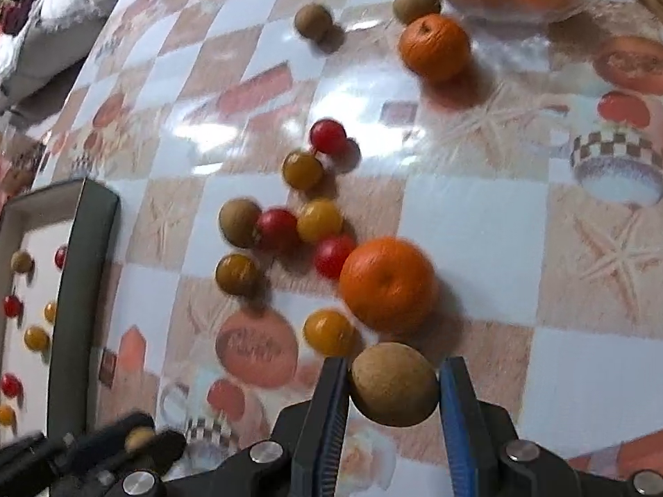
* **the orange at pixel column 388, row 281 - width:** 0.038 m
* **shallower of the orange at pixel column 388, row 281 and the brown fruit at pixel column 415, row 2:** The orange
